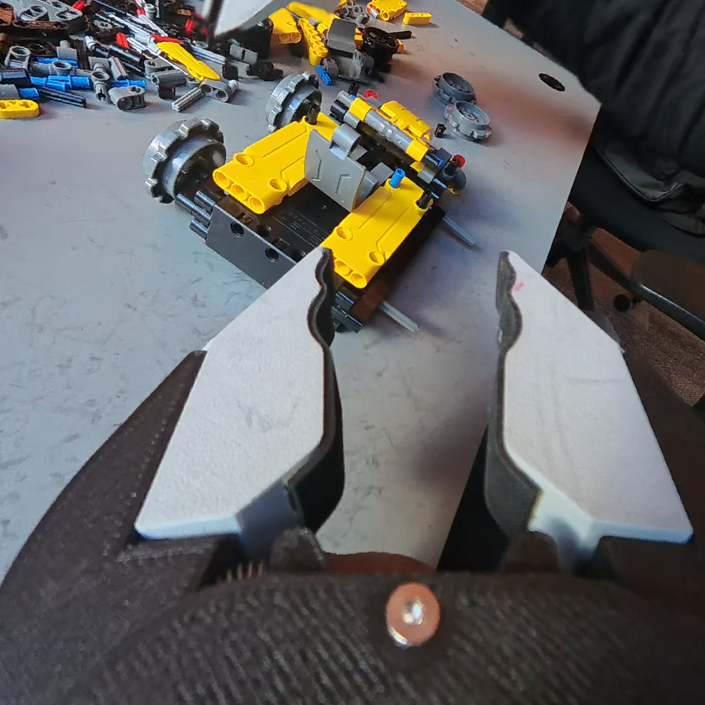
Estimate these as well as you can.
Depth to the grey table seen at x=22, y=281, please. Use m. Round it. 0.17m
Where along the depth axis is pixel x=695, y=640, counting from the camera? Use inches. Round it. 2in
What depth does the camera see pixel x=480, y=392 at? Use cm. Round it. 20cm
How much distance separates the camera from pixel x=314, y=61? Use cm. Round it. 31cm
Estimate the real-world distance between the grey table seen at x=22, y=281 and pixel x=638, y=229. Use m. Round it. 1.01m
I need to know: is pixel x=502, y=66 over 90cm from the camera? No
